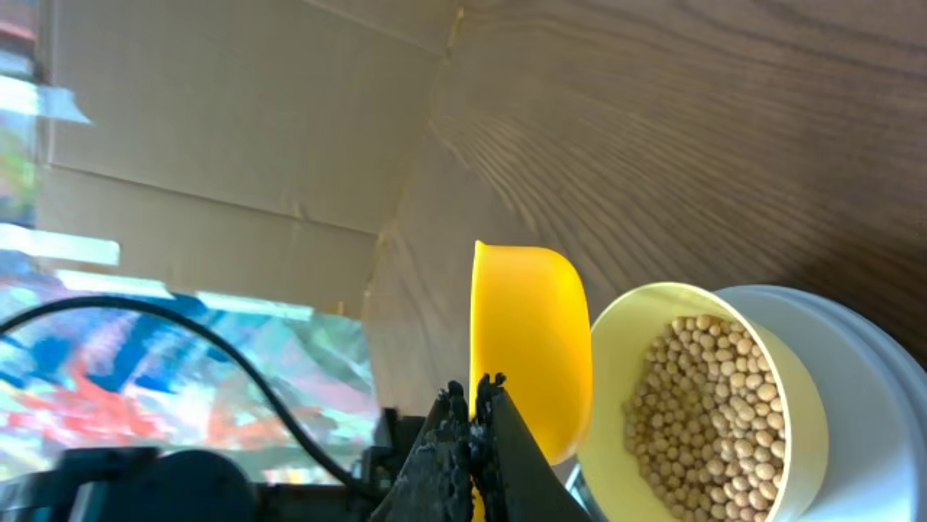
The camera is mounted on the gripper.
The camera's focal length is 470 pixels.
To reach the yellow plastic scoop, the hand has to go right.
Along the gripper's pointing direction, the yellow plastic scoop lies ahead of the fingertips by 1 inch.
